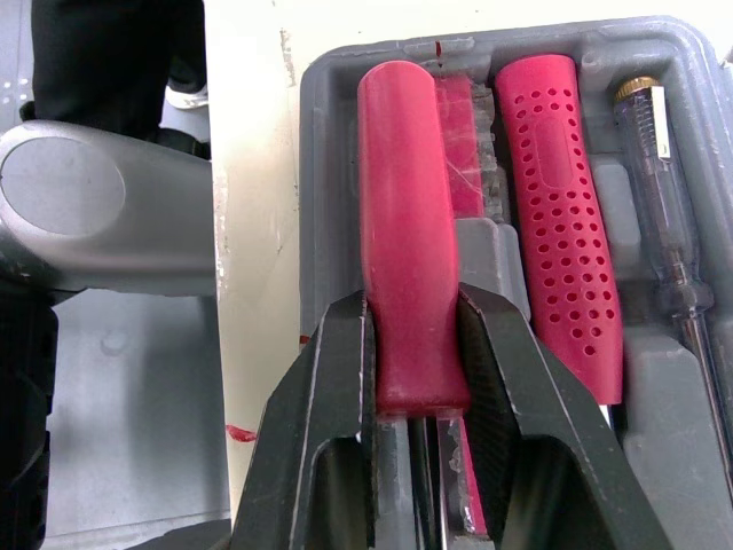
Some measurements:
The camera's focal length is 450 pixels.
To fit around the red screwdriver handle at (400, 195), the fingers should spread 20 mm.
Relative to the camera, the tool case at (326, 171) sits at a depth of 133 mm.
